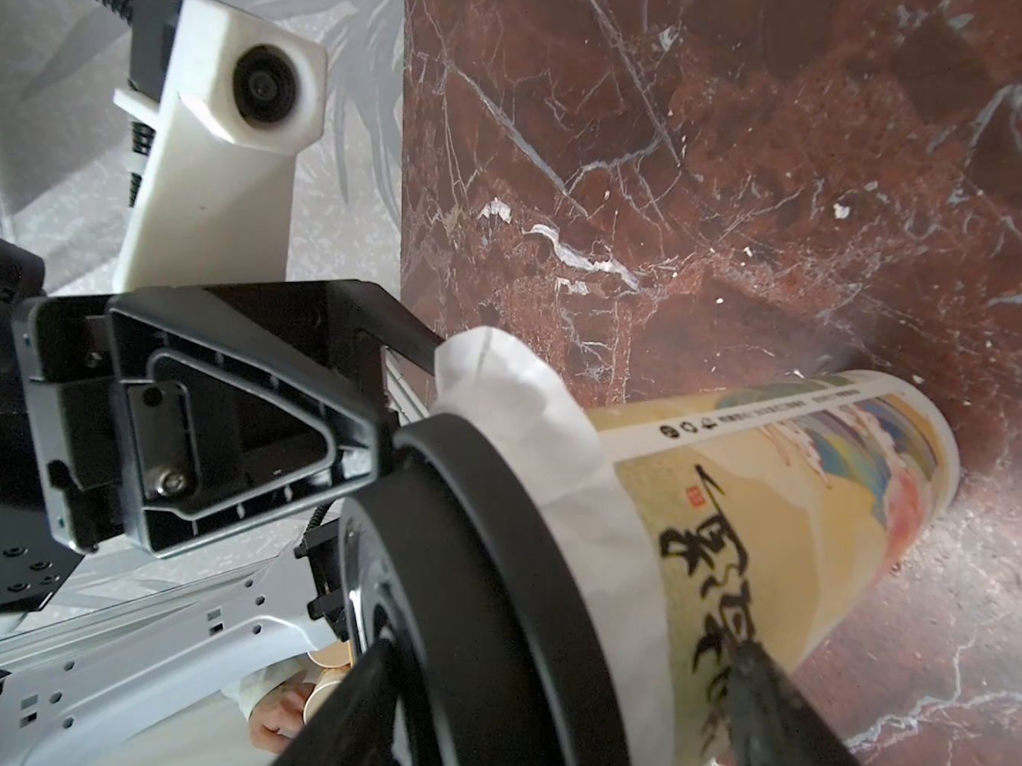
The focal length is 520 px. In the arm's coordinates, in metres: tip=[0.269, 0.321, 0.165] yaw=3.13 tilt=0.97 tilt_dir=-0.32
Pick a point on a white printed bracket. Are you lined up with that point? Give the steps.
White printed bracket: pixel (222, 107)
Where the gripper would land, going straight down: (926, 458)
Gap right in the picture ≈ -0.109 m
Gap up in the picture ≈ 0.103 m
Picture right, in the arm's axes = (cos(yaw), sin(yaw)) = (cos(3.13), sin(3.13)) = (-1.000, 0.012)
Picture up, in the arm's axes = (-sin(yaw), cos(yaw)) = (-0.012, -1.000)
Move = gap right × picture right + gap up × picture up = -0.109 × (-1.000, 0.012) + 0.103 × (-0.012, -1.000) = (0.108, -0.104) m
Target = tip + move = (0.269, 0.321) + (0.108, -0.104) = (0.377, 0.217) m
Distance to move = √(0.108² + (-0.104)²) = 0.150 m
Lined up (within 0.02 m)? 0.150 ≥ 0.02, so no
